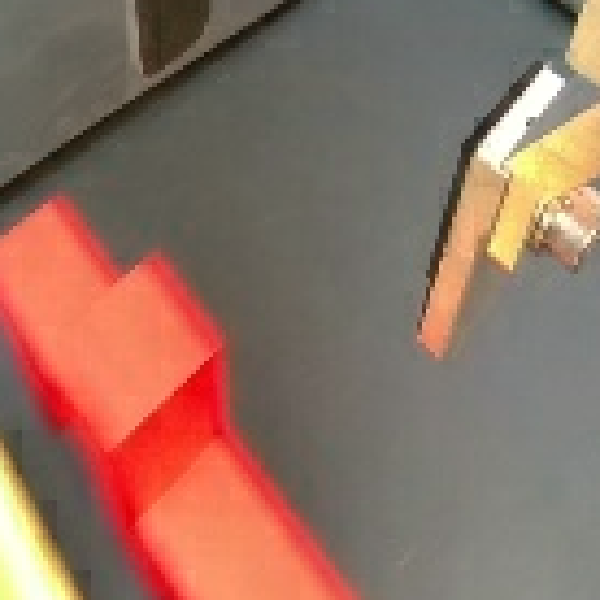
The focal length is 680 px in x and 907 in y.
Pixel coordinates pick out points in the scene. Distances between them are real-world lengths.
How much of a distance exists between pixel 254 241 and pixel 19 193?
0.381ft

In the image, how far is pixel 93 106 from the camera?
33.1 cm

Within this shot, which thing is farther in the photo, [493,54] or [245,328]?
[493,54]

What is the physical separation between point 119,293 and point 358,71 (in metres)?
0.23

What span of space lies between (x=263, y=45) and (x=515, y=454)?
0.704 ft

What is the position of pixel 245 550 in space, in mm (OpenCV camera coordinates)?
(-15, 50, 180)

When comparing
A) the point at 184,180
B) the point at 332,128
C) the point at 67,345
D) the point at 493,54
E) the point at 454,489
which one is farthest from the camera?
the point at 493,54

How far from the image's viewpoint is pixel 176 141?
34.3 cm

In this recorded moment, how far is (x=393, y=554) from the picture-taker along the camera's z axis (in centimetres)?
25.2

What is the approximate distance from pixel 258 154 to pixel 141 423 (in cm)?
19.9

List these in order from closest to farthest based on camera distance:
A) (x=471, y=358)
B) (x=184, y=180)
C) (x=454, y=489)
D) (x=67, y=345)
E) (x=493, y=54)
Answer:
(x=67, y=345) → (x=454, y=489) → (x=471, y=358) → (x=184, y=180) → (x=493, y=54)

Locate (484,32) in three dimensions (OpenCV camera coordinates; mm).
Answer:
(105, -114, 395)

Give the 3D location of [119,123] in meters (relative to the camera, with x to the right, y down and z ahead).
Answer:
(-0.094, -0.069, 0.347)

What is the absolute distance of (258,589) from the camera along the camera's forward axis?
17.5 cm

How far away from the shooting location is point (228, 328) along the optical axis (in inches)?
11.55

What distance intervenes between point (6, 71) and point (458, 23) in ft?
0.81

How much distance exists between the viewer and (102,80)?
0.33 meters

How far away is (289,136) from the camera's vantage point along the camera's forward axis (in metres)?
0.35

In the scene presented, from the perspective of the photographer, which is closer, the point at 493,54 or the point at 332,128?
the point at 332,128

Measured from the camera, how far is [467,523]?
260 millimetres

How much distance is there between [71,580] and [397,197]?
19.5 cm

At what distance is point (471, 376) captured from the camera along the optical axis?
0.29 metres
